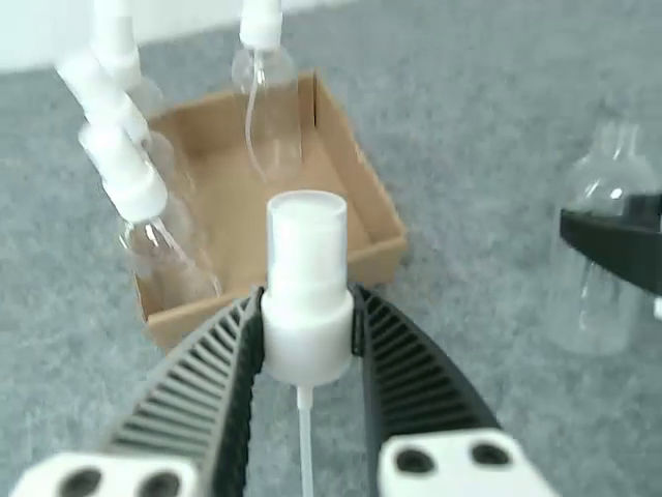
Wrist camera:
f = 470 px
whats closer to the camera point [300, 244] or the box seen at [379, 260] point [300, 244]
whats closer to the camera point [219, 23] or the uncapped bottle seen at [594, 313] the uncapped bottle seen at [594, 313]
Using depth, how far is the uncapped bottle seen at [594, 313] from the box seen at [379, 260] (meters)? approx. 0.122 m
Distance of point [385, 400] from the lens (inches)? approx. 3.6 in
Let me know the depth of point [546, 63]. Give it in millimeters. approx. 470 mm
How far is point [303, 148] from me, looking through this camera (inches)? approx. 15.5 in
